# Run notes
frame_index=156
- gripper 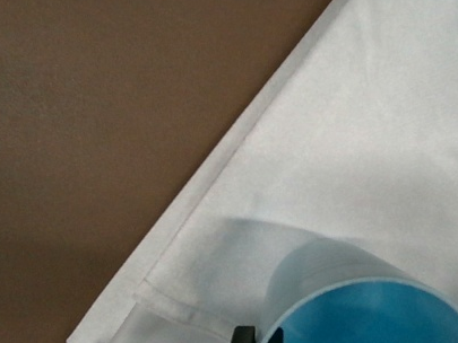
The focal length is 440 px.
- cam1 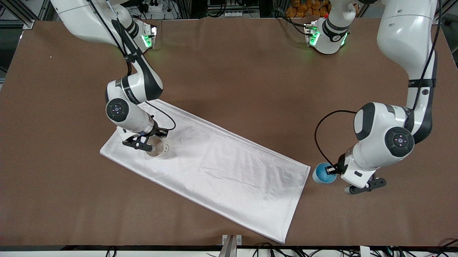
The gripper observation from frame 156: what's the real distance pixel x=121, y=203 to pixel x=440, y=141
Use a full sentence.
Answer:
Measured in 3D, the distance from pixel x=121, y=203 to pixel x=440, y=141 is 6.5 inches.
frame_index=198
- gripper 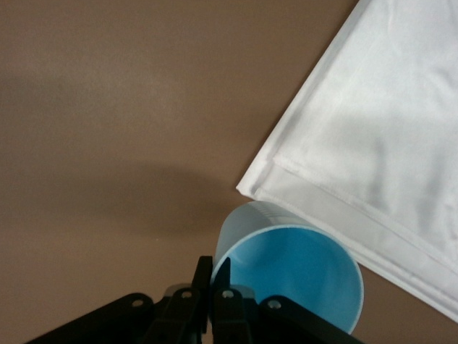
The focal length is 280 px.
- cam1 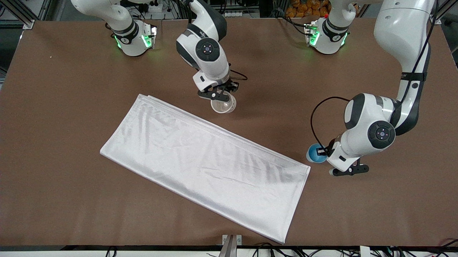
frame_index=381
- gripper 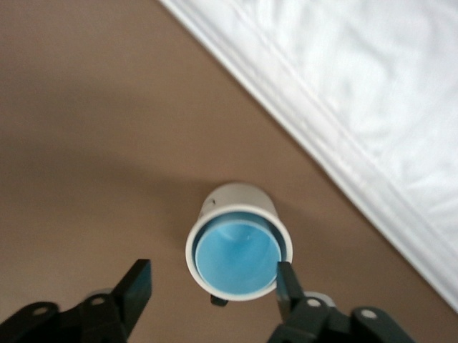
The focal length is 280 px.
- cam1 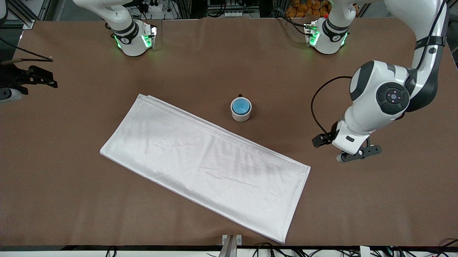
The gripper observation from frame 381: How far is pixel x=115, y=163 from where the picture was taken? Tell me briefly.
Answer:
The camera is separated from pixel x=115, y=163 by 11.9 inches.
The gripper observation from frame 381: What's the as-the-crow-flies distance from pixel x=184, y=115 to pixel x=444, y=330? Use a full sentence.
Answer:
A straight line from pixel x=184, y=115 to pixel x=444, y=330 would be 16.5 inches long.
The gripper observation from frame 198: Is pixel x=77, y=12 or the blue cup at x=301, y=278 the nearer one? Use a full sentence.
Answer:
Of pixel x=77, y=12 and the blue cup at x=301, y=278, the shallower in depth is the blue cup at x=301, y=278.
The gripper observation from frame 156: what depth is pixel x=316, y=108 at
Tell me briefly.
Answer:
Looking through the camera, pixel x=316, y=108 is about 8.5 inches away.
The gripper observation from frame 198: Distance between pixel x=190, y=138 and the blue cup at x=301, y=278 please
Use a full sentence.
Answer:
A string stretched from pixel x=190, y=138 to the blue cup at x=301, y=278 would measure 6.3 inches.
